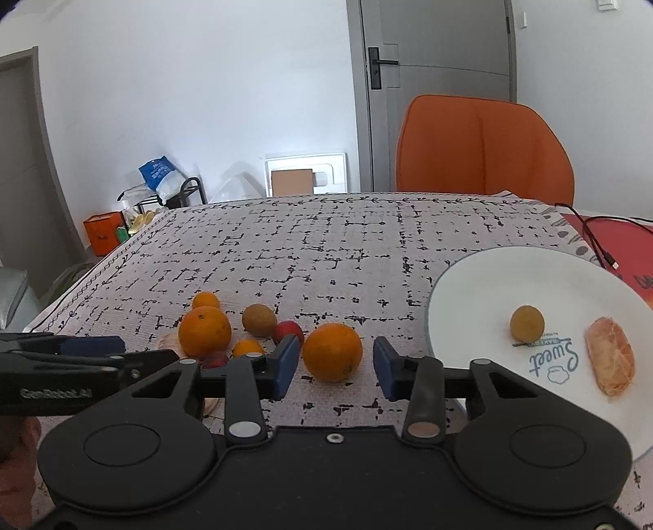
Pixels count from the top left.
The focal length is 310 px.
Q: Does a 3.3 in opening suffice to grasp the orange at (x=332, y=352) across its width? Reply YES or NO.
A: YES
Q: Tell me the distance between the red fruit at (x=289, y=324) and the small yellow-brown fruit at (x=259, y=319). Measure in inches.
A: I'd say 1.1 in.
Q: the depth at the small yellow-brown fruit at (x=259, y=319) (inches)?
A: It's roughly 8.8 in from the lens.
